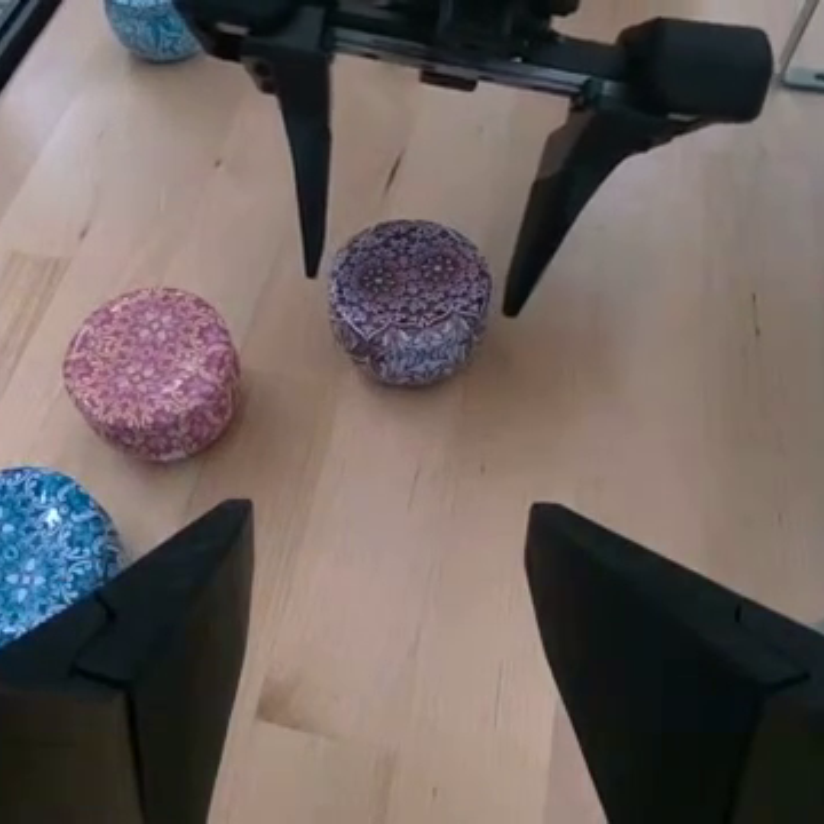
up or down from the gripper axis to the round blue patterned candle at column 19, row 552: down
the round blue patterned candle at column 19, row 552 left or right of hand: left
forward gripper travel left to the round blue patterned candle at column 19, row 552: 10.8 cm
